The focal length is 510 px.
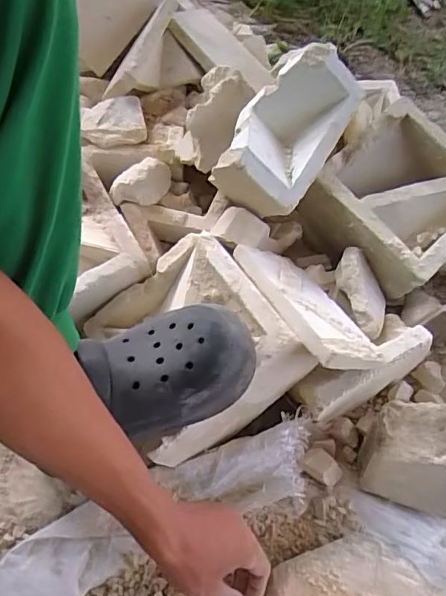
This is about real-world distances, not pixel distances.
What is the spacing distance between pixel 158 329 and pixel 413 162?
42.7cm

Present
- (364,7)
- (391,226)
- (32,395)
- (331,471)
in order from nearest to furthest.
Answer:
1. (32,395)
2. (331,471)
3. (391,226)
4. (364,7)

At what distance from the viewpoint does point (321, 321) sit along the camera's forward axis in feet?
1.828

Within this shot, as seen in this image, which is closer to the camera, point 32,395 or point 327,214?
point 32,395

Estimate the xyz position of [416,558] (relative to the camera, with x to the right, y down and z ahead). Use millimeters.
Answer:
(205, 274, 554)

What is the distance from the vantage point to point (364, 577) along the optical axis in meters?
0.499

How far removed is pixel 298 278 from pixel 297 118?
0.218 m

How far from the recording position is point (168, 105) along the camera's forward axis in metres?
0.815

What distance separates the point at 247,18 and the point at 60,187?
906 mm

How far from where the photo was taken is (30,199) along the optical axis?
334 mm

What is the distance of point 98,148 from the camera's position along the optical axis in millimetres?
703

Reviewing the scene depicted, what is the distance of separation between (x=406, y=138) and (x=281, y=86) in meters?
0.189

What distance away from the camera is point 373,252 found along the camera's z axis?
0.655 meters

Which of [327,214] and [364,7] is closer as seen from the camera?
[327,214]

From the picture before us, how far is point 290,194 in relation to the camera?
1.981ft

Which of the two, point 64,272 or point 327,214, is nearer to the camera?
point 64,272

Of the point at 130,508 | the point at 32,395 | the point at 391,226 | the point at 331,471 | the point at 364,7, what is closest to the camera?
the point at 32,395

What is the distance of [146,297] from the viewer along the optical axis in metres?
0.631

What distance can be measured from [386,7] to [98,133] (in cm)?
76.7

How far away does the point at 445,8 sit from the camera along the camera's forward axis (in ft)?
5.446

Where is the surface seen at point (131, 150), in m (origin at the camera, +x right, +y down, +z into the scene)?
(-0.129, -0.208, 0.703)

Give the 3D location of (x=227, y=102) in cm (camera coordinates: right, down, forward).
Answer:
(0.7, -26.1, 66.4)

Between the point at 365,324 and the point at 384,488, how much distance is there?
186 millimetres
